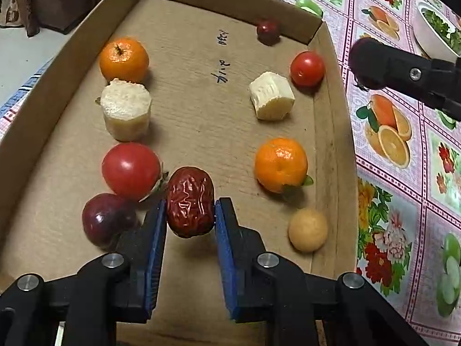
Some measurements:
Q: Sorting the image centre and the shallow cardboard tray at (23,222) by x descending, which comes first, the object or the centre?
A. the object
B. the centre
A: B.
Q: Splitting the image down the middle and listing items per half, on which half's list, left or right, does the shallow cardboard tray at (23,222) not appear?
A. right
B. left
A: A.
